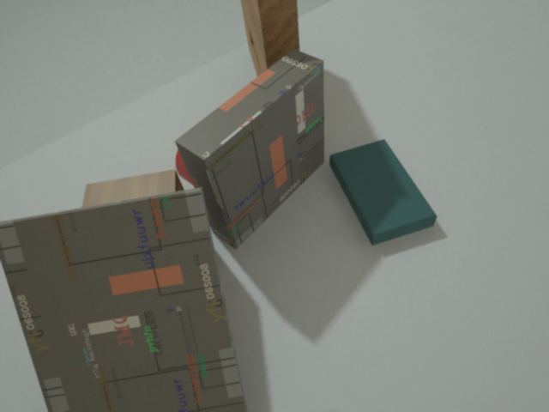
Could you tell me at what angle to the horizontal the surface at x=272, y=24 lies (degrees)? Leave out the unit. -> 90
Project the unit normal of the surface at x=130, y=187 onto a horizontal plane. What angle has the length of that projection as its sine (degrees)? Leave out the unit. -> 0
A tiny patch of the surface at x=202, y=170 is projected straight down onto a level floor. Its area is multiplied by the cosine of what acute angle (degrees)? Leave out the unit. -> 90
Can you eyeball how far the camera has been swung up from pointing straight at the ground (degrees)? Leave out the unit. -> 37
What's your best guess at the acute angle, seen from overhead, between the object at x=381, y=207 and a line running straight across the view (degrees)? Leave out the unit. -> 73
